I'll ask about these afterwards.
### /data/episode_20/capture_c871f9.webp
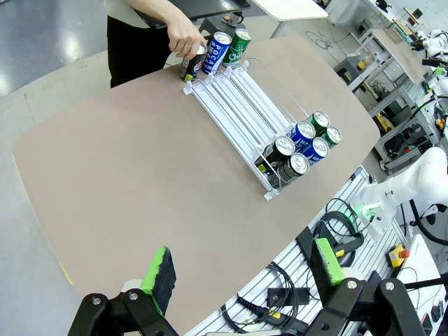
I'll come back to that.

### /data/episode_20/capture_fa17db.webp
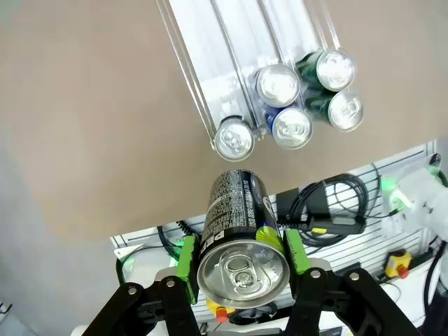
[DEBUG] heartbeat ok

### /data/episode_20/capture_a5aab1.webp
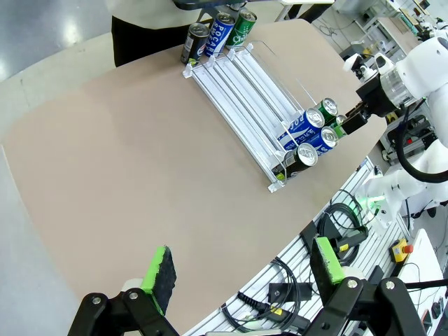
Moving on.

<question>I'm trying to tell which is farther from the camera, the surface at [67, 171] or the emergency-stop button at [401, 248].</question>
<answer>The emergency-stop button at [401, 248]</answer>
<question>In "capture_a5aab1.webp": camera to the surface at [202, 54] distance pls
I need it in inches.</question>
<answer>26.2 inches</answer>
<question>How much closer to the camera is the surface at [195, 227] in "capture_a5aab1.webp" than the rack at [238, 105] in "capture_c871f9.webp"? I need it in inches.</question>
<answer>7.9 inches</answer>
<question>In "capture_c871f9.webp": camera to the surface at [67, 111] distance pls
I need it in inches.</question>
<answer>21.4 inches</answer>
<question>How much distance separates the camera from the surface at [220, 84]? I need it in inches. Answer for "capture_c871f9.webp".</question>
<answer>28.6 inches</answer>
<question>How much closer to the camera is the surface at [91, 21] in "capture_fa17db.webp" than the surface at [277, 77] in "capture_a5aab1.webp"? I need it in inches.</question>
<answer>14.2 inches</answer>
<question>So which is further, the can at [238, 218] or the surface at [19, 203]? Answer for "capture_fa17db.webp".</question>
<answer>The surface at [19, 203]</answer>
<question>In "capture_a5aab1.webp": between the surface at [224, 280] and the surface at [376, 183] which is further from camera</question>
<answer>The surface at [376, 183]</answer>
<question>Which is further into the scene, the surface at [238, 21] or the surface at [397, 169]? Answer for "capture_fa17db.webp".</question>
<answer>The surface at [397, 169]</answer>
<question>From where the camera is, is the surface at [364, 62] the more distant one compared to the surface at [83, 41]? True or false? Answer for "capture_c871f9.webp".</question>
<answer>True</answer>
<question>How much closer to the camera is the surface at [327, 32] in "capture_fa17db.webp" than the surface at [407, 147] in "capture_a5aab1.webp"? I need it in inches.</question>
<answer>65.6 inches</answer>
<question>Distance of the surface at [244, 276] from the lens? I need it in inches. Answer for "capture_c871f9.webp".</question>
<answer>21.6 inches</answer>
